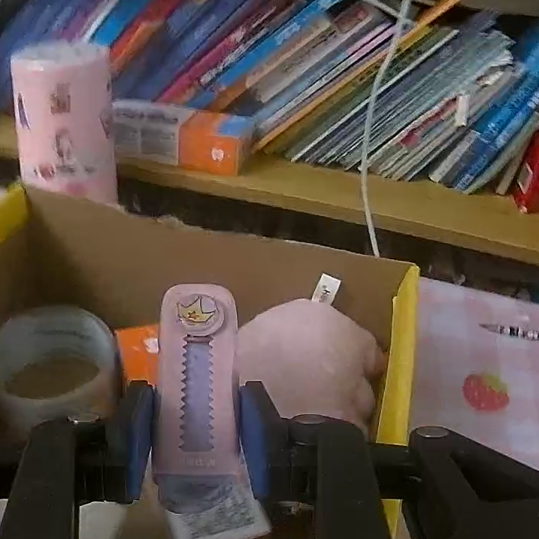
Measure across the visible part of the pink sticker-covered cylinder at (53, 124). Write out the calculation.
Real span ≈ 7.7 cm
Edge pixels: (17, 127), (111, 121)
Span in the image = √((111 - 17)² + (127 - 121)²) = 94 px
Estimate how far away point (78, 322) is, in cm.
35.0
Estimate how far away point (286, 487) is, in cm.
9.3
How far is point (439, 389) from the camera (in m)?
0.36
